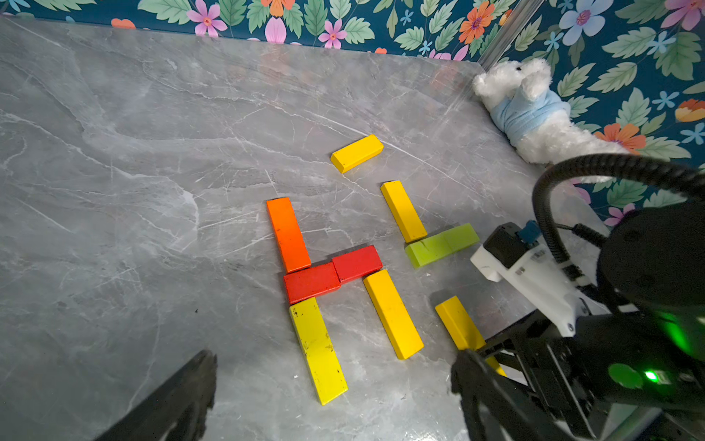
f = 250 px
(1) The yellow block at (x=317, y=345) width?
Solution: About 0.028 meters.
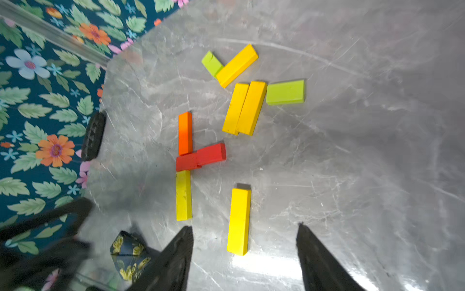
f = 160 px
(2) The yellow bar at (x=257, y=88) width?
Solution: About 0.032 meters.
